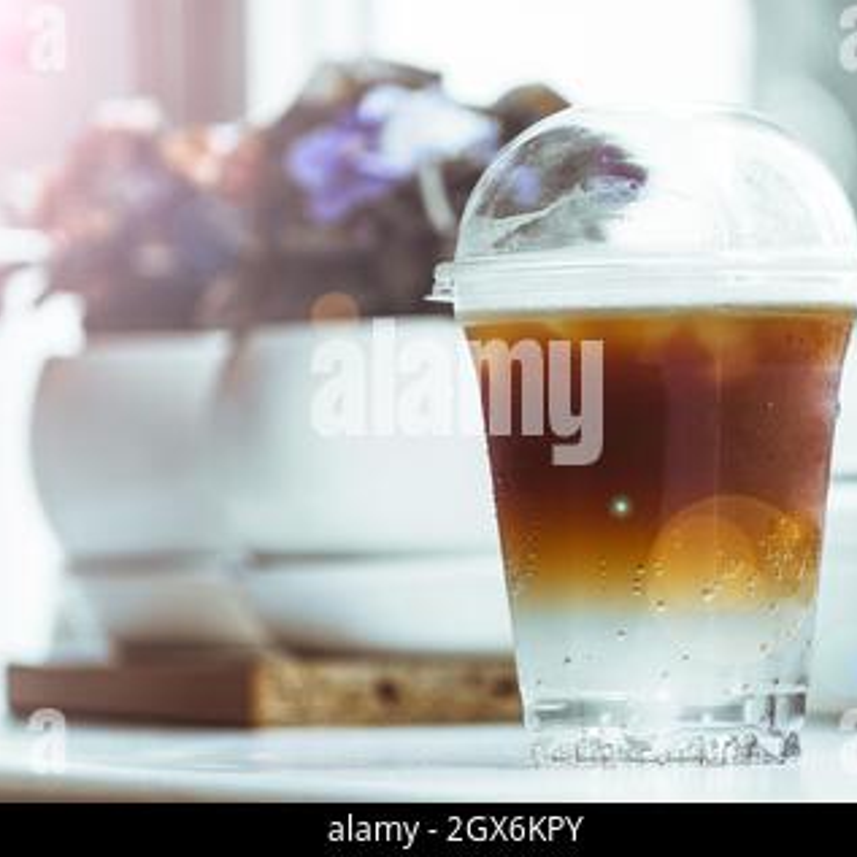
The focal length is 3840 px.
- Okay, the wooden board near (271,693) versus the clear plastic cup near (658,423): which one's closer to the camera?
- the clear plastic cup
- Which is further off, the domed plastic lid near (655,217) or the white ceramic pot near (360,458)?
- the white ceramic pot
- Next: overall length of the clear plastic cup near (658,423).
- around 0.138 m
